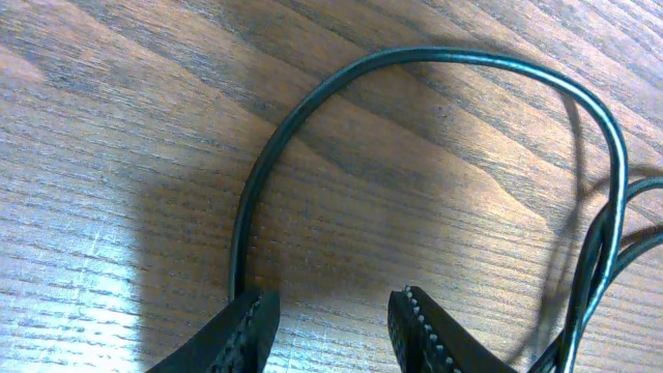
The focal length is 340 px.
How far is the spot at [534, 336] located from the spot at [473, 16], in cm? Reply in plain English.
In the real scene, the spot at [534, 336] and the spot at [473, 16] are separated by 11.7 cm, point to point.
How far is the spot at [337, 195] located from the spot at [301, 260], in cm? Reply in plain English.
In the real scene, the spot at [337, 195] and the spot at [301, 260] are separated by 2.2 cm, point to point.
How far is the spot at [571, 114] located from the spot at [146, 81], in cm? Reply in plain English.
In the real scene, the spot at [571, 114] and the spot at [146, 81] are separated by 14.1 cm, point to point.
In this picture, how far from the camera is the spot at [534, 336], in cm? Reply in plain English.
In this image, the depth of the spot at [534, 336] is roughly 12.5 cm.
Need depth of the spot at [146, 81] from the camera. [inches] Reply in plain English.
Along the camera's viewing axis, the spot at [146, 81] is 3.4 in out.
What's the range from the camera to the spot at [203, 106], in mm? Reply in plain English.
Along the camera's viewing axis, the spot at [203, 106] is 91 mm out.
